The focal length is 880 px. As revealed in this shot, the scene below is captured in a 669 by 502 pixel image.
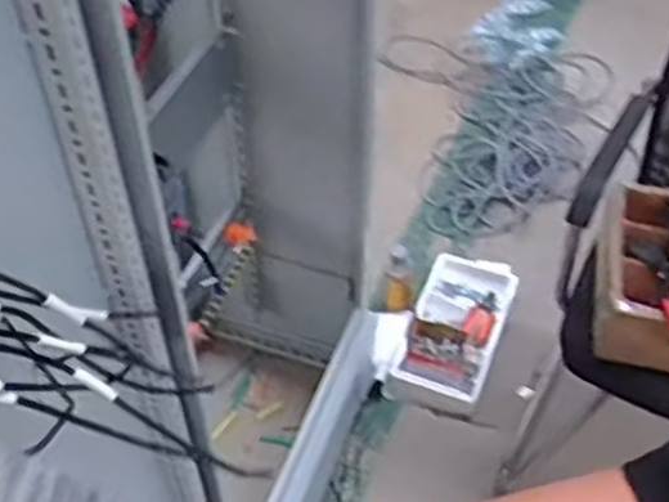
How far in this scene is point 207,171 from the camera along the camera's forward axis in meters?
1.397

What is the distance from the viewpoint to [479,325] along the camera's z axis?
5.631 ft

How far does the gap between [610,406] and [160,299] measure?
83.0 cm

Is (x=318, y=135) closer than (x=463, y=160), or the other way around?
(x=318, y=135)

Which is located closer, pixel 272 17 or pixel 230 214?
pixel 272 17

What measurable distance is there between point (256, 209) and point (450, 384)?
19.14 inches

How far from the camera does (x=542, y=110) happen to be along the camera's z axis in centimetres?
216.2

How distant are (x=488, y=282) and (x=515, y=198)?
25.0 cm

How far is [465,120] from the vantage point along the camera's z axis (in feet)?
6.862

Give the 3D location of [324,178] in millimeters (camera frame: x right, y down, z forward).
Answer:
(-15, -114, 1386)

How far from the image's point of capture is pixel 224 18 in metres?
1.169

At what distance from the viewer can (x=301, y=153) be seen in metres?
1.351

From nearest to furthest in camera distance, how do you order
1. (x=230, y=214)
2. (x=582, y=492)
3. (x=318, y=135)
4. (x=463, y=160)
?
(x=582, y=492) → (x=318, y=135) → (x=230, y=214) → (x=463, y=160)

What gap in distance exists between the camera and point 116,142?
21.26 inches

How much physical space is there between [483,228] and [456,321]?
0.253 meters

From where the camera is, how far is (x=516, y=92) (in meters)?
2.192

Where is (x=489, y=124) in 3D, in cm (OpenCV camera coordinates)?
(37.1, -30.3, 210.1)

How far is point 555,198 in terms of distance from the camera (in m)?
1.979

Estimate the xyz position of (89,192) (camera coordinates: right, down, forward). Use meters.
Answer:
(-0.150, -0.036, 0.543)

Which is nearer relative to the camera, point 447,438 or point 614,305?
point 614,305

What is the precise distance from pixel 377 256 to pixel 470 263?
0.742 ft

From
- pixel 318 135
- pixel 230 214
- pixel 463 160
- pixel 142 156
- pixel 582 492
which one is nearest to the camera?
pixel 582 492

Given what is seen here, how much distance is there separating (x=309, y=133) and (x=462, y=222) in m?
0.693
